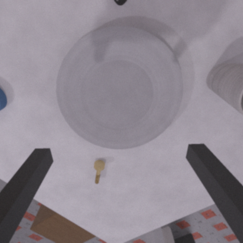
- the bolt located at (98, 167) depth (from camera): 319 millimeters
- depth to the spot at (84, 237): 1509 millimeters
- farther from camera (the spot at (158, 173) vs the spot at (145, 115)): the spot at (158, 173)
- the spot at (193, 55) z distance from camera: 246 millimeters
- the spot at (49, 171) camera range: 353 millimeters
